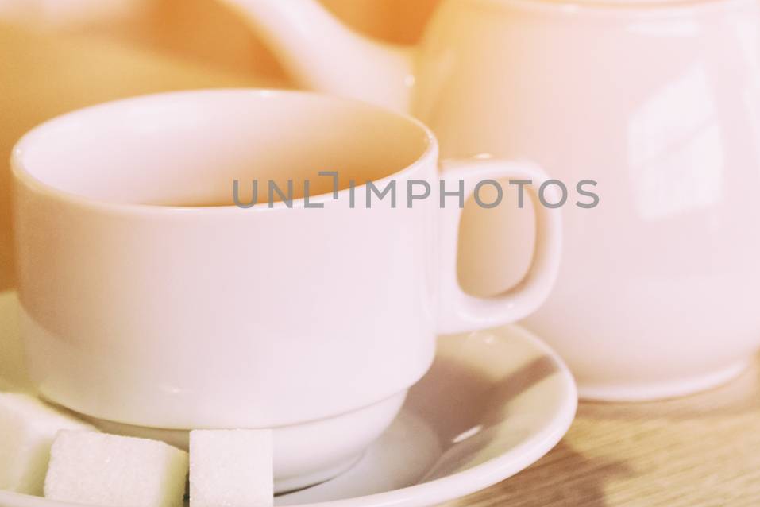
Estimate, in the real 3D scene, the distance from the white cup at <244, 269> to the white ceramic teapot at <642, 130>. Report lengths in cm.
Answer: Straight line: 11.8cm.
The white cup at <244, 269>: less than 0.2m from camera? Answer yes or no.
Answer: No
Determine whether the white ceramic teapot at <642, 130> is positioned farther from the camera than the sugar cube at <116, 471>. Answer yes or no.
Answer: Yes
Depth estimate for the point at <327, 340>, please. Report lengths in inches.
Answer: Its depth is about 17.6in.
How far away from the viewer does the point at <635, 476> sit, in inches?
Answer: The depth is 19.6in.
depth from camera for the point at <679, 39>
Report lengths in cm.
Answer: 51.5cm from the camera.
